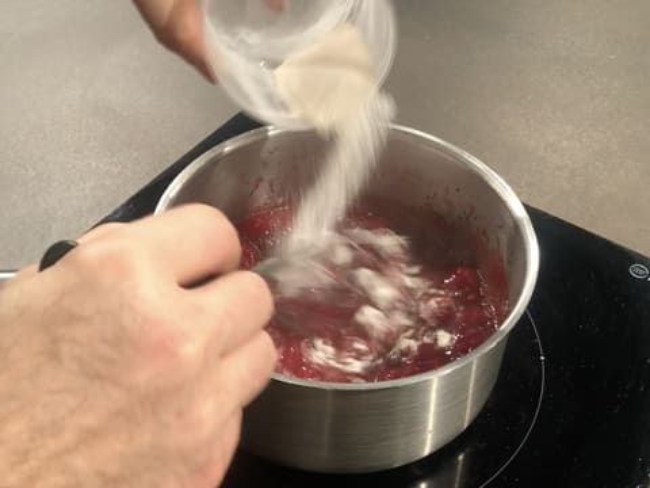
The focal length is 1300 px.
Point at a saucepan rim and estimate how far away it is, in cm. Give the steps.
Location: (458, 157)
Edge pixels: (190, 163), (531, 296)
Size in pixels = sqrt((531 - 190)^2 + (296 - 163)^2) = 366 px
Real size: about 16.4 cm
Distance from the camera = focal length * real size / size in pixels = 1300 * 16.4 / 366 = 58.3 cm
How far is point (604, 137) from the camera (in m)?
0.732
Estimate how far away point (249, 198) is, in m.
0.658
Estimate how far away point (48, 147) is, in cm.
72.2
